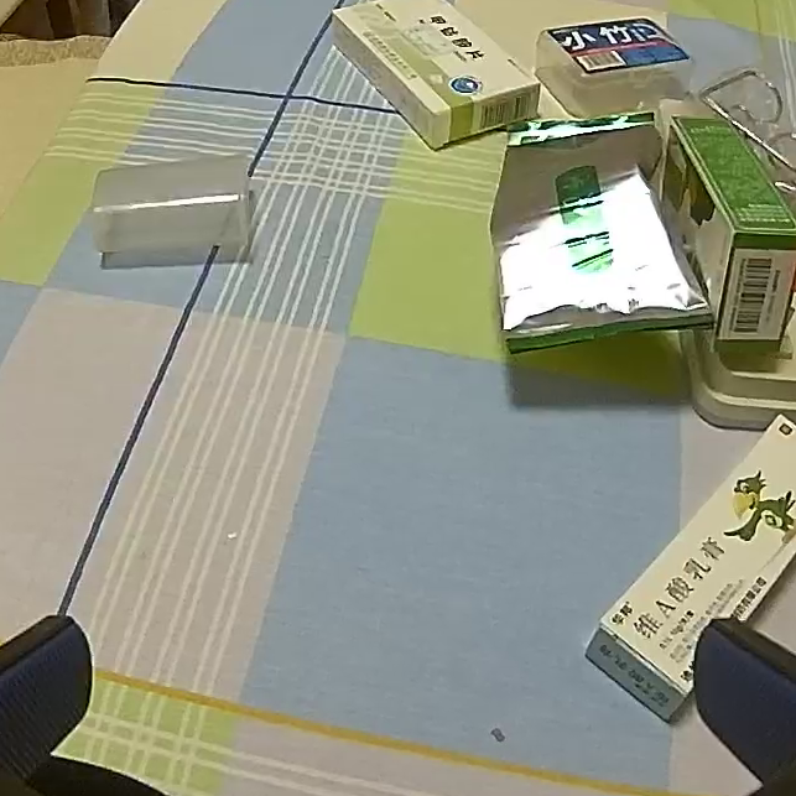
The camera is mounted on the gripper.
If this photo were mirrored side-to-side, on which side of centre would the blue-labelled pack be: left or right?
left
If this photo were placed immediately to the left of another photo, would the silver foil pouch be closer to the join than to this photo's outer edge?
yes
